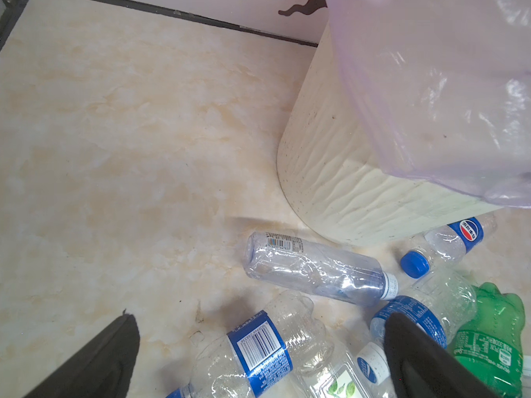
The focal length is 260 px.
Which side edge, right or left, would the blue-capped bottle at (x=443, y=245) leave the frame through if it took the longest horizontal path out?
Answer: Left.
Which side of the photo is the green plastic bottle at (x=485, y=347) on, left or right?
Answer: Right.
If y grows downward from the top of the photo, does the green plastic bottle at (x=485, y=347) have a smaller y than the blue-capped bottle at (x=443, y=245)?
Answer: No.
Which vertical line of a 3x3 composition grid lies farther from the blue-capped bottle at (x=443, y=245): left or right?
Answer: Left.
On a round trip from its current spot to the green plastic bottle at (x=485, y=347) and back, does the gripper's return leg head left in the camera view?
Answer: Yes.
